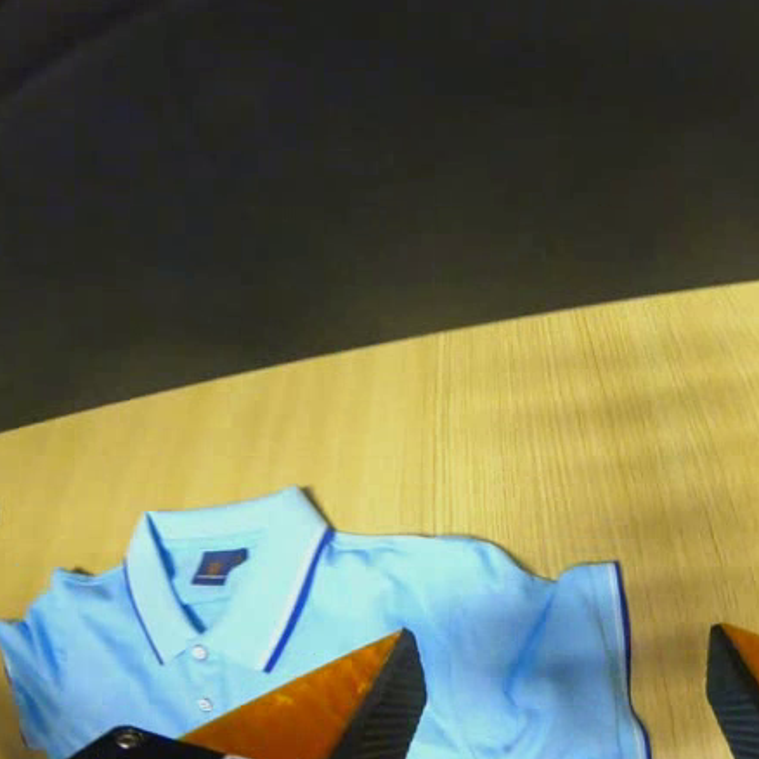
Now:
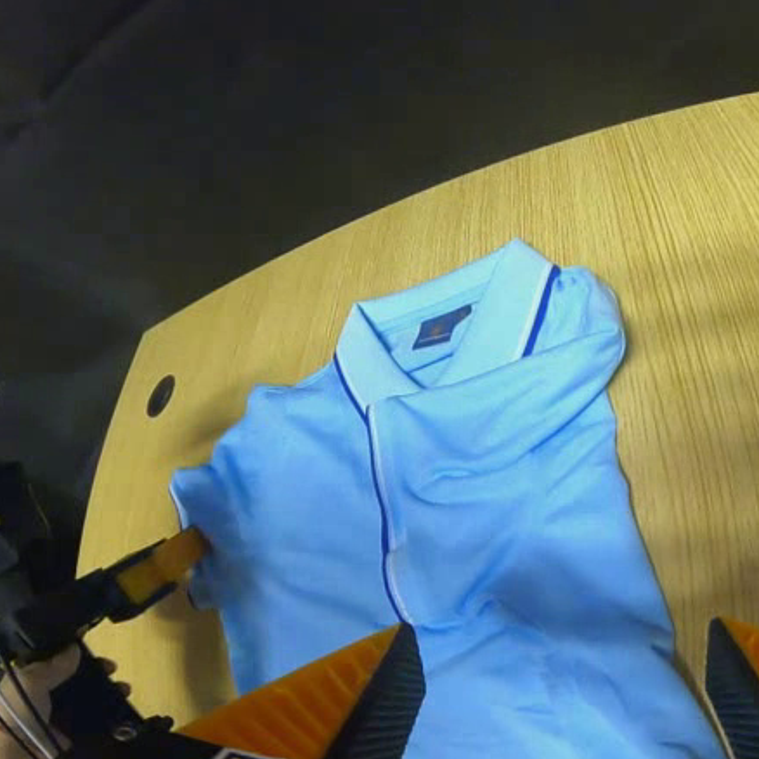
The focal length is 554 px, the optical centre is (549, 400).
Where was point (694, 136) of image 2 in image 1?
[508, 361]
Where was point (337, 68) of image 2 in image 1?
[144, 246]
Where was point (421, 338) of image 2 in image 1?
[201, 573]
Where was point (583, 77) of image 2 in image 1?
[399, 281]
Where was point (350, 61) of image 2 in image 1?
[157, 241]
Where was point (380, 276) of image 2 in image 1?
[179, 468]
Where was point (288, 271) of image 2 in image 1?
[103, 429]
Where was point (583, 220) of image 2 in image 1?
[367, 460]
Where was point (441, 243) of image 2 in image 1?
[234, 449]
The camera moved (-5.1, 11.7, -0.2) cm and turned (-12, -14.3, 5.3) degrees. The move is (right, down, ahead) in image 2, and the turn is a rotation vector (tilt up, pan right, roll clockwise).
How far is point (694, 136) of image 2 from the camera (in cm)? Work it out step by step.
Match in image 1: (508, 361)
Lens distortion: too large to triangulate
Depth by eye ~ 37.0 cm
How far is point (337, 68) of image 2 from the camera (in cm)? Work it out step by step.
Match in image 1: (144, 246)
Lens distortion: too large to triangulate
Depth by eye ~ 31.2 cm
